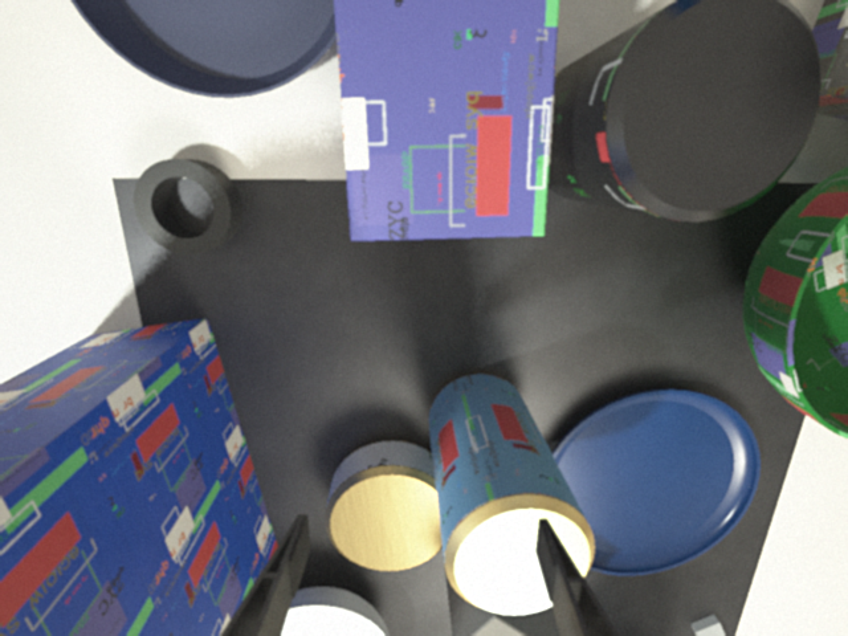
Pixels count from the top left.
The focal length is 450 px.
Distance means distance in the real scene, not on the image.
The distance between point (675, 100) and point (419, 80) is 8.5 cm.
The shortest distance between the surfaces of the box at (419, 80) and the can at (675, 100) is 1.5 cm.
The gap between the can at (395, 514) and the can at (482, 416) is 0.8 cm.
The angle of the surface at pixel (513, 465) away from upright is 0°.
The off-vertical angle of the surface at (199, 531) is 0°.
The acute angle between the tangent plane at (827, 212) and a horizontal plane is 87°.
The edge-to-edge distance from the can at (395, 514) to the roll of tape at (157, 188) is 15.7 cm.
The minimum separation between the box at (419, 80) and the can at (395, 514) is 15.0 cm.
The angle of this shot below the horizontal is 71°.
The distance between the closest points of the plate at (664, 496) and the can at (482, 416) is 2.5 cm.
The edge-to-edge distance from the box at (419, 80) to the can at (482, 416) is 10.3 cm.
